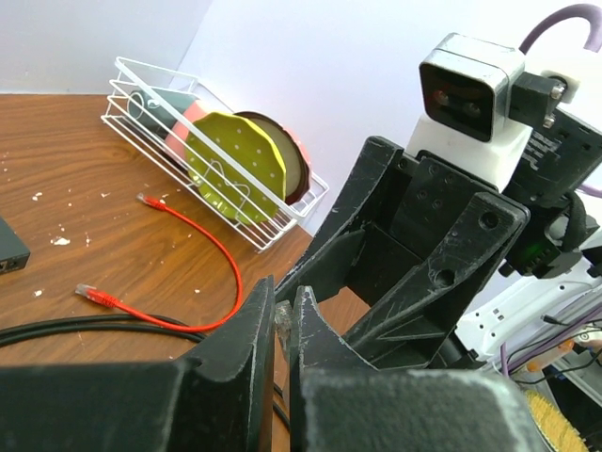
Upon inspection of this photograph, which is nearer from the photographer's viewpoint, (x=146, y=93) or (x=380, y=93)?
(x=146, y=93)

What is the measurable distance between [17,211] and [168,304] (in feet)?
0.657

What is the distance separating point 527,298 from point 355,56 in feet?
1.835

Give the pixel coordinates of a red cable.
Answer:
[98,298]

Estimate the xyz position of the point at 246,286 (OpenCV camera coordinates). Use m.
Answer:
(-0.093, 0.090, 0.569)

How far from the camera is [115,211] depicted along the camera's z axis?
0.510 meters

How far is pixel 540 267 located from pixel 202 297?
0.394 m

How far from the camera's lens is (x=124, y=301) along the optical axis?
418 millimetres

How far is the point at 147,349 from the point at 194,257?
6.89 inches

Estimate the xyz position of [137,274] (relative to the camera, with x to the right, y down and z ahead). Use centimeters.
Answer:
(-21.2, 5.7, 45.8)

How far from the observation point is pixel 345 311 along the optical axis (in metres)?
0.697

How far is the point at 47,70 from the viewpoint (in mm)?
585

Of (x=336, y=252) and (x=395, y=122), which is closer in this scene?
(x=336, y=252)

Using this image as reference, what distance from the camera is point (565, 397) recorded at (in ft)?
4.456

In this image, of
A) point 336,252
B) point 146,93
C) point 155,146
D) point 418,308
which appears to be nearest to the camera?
point 418,308

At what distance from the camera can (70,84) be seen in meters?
0.640

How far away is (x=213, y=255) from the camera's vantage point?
0.573 metres

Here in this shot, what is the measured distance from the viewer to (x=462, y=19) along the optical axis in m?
0.685
